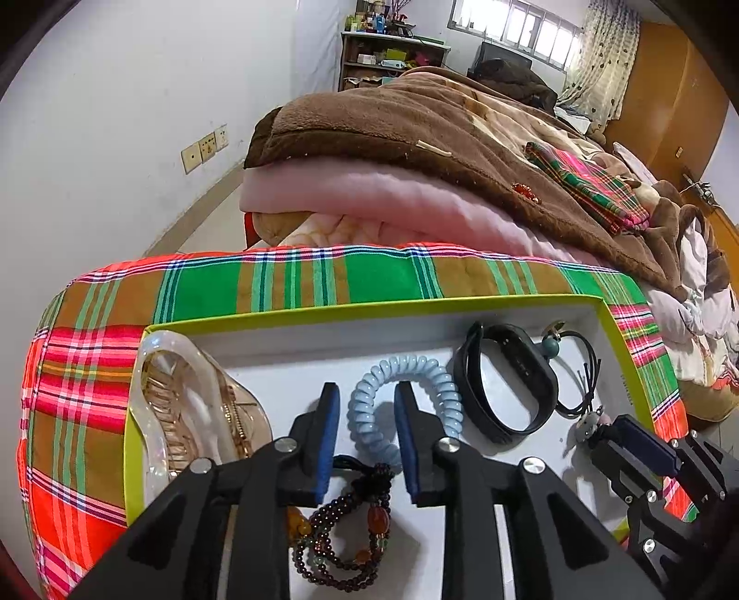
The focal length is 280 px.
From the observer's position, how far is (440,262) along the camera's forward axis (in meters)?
0.184

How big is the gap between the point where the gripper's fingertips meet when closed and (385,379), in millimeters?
12

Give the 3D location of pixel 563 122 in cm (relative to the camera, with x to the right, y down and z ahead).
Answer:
(151.7, -149.7, 137.8)

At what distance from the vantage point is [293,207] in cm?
31.2

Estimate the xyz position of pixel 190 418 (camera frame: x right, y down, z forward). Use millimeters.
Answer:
(-64, 37, 85)

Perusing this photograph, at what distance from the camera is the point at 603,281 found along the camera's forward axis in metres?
0.212

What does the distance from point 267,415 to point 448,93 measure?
2.240ft

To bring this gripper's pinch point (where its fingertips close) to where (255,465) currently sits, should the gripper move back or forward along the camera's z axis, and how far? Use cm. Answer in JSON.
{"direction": "back", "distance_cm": 6.4}

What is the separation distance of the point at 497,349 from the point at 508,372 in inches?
0.61

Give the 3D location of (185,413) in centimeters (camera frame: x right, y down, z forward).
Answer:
(-6.6, 3.5, 8.6)

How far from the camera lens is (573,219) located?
33.0 cm

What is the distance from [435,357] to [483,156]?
0.344m

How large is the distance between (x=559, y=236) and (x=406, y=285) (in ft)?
0.911

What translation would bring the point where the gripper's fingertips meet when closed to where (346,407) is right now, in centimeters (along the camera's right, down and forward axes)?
(-0.8, 0.8, -0.1)

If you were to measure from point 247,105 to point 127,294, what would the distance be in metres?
1.183

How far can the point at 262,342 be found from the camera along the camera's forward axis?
12.7cm

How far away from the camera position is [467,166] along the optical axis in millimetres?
278

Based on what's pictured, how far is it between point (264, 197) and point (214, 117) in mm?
829

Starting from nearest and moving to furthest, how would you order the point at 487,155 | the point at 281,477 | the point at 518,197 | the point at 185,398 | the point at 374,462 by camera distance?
1. the point at 281,477
2. the point at 185,398
3. the point at 374,462
4. the point at 518,197
5. the point at 487,155

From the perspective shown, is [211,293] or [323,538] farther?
[211,293]

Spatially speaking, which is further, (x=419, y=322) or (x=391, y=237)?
(x=391, y=237)

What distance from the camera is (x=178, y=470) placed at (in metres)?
0.076

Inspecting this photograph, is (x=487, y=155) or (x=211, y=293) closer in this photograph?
(x=211, y=293)

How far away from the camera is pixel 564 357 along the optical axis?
15.6cm

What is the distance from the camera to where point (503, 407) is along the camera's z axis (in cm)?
13.5

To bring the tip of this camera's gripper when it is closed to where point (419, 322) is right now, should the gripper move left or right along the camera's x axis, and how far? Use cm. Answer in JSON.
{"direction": "right", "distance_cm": 2.7}

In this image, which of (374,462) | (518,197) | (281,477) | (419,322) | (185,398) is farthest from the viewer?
(518,197)
